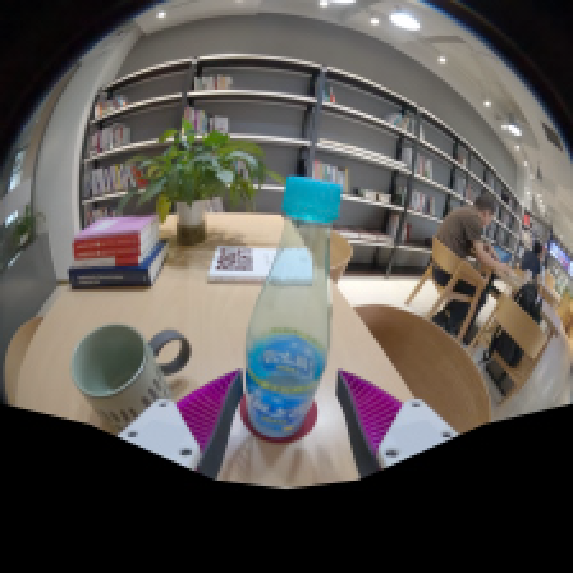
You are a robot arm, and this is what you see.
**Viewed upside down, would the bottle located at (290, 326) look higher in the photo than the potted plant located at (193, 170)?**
yes

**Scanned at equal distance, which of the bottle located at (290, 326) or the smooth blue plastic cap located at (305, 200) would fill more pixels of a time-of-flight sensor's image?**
the bottle

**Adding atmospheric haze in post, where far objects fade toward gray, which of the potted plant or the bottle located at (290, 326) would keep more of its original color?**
the bottle

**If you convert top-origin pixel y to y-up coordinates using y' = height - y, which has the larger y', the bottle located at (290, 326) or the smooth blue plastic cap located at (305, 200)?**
the smooth blue plastic cap

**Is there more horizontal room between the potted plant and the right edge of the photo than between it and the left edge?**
yes

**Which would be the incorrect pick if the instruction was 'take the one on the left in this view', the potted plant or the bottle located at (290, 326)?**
the bottle

